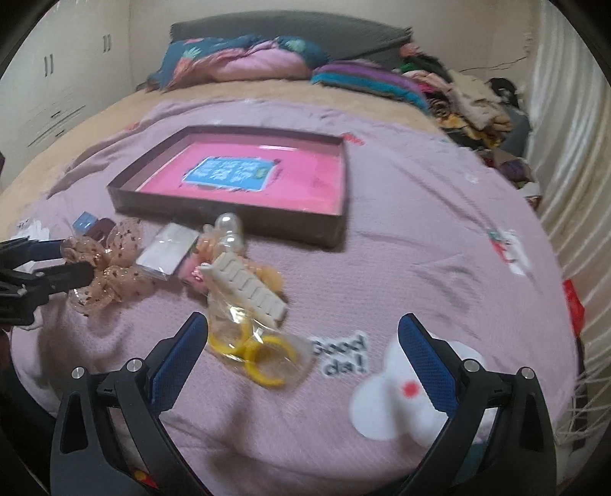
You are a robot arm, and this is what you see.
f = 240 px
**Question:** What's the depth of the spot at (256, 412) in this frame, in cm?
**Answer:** approx. 13 cm

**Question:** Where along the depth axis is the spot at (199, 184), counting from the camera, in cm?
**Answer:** approx. 29 cm

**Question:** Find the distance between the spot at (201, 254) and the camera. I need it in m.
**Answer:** approx. 0.18 m

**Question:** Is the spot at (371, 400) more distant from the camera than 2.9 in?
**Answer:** yes

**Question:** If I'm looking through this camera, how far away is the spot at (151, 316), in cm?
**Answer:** approx. 17 cm

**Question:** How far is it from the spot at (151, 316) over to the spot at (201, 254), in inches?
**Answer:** approx. 3 in

